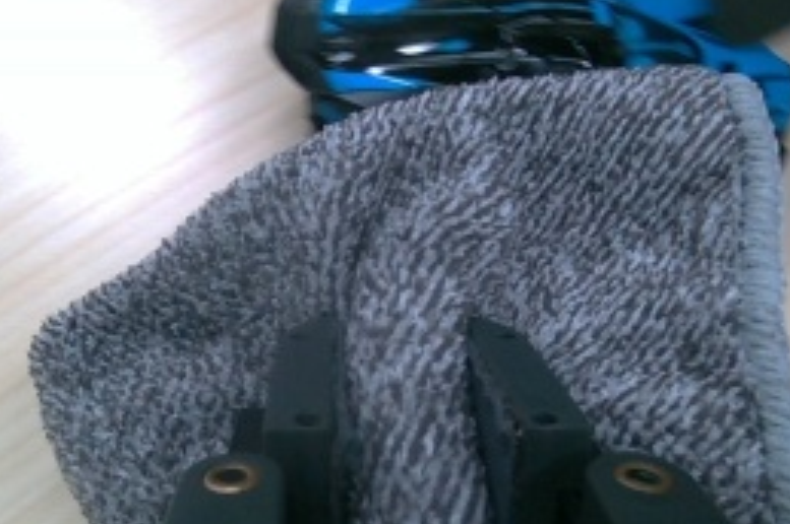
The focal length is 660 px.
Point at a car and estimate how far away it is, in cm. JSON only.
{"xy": [382, 38], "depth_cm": 18.6}
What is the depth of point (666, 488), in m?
0.06
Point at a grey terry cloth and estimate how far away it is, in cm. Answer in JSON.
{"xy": [553, 202], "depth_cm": 9.8}
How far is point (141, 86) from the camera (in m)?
0.22
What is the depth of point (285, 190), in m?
0.10
